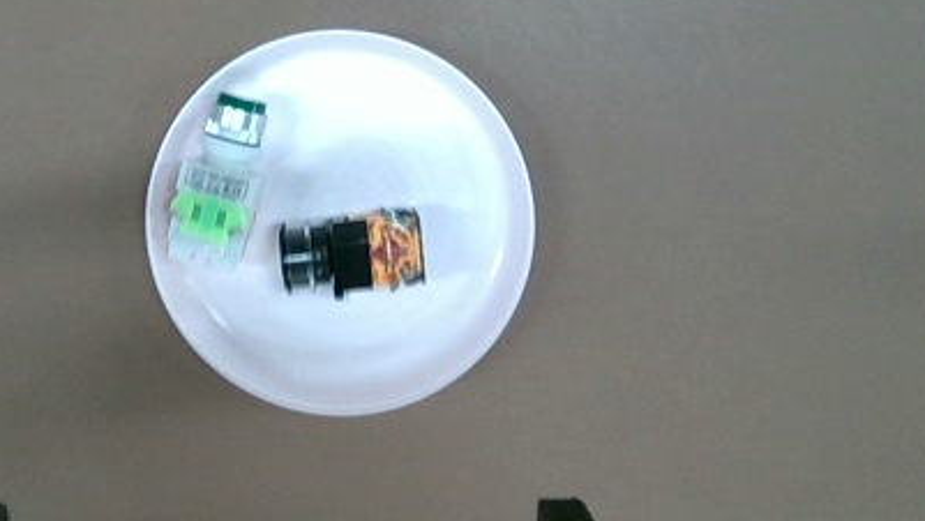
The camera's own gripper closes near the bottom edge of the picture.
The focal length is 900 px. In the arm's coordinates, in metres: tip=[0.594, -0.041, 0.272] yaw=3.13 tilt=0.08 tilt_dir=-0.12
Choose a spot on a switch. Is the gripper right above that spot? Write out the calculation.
Switch: at (354, 254)
Spot straight below the gripper: (346, 262)
Gap right in the picture ≈ 0.004 m
Gap up in the picture ≈ 0.003 m
Picture right, in the arm's axes = (cos(yaw), sin(yaw)) = (cos(3.13), sin(3.13)) = (-1.000, 0.012)
Picture up, in the arm's axes = (-sin(yaw), cos(yaw)) = (-0.012, -1.000)
Move = gap right * picture right + gap up * picture up = 0.004 * (-1.000, 0.012) + 0.003 * (-0.012, -1.000) = (-0.004, -0.003) m
Target = tip + move = (0.594, -0.041) + (-0.004, -0.003) = (0.590, -0.044) m
Length of the move = sqrt((-0.004)^2 + (-0.003)^2) = 0.005 m
Lined up (within 0.02 m)? 0.005 < 0.02, so yes
